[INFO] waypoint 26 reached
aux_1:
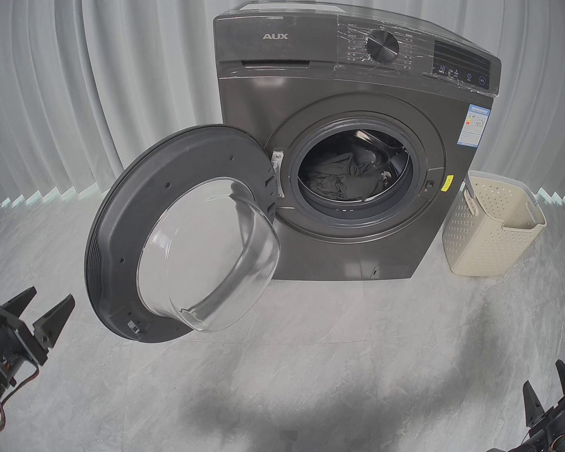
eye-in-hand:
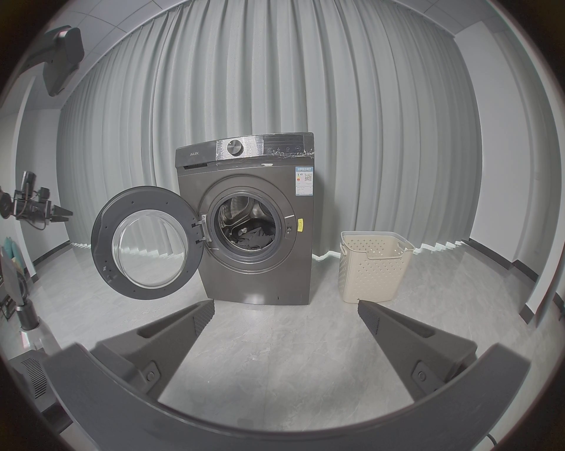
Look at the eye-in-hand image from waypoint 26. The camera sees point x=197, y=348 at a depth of 51.6 cm.
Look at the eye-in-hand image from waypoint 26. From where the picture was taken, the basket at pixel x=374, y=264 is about 66.1 cm away.
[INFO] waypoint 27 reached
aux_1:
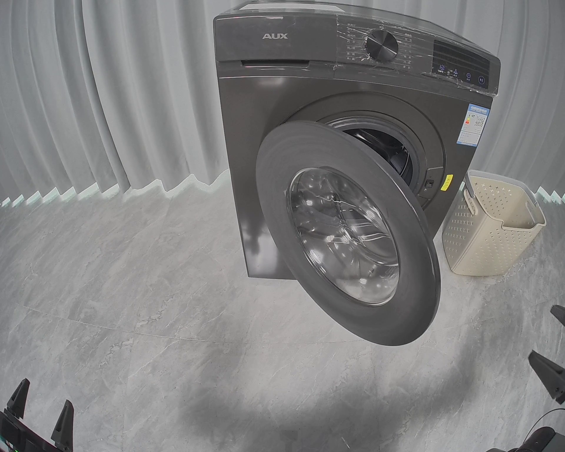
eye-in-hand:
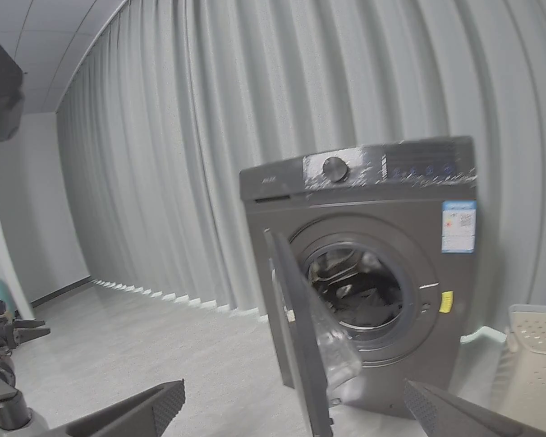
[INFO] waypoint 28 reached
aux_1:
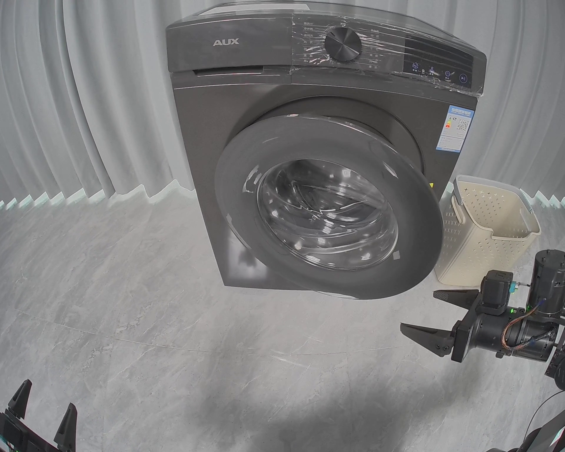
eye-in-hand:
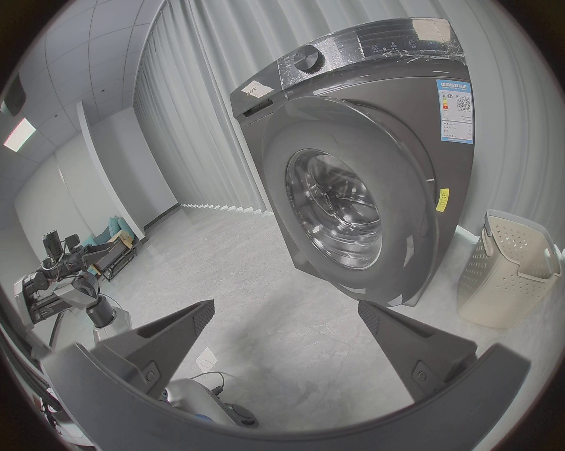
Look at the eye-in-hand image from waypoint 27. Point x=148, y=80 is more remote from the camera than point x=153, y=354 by 43.6 cm.
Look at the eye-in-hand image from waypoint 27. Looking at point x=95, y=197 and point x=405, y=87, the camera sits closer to point x=405, y=87.
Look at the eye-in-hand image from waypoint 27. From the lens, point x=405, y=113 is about 84.7 cm away.
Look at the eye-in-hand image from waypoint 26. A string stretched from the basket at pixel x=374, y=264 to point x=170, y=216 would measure 91.9 cm.
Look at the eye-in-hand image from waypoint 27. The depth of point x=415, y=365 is 47.7 cm.
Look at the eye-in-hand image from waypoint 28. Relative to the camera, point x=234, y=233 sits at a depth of 137.6 cm.
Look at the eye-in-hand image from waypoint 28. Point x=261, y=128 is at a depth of 39.7 cm.
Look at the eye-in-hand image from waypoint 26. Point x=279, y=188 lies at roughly 57.4 cm from the camera.
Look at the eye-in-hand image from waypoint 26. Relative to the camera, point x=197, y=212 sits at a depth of 62.7 cm.
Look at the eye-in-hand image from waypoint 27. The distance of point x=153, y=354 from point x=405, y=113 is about 176.7 cm.
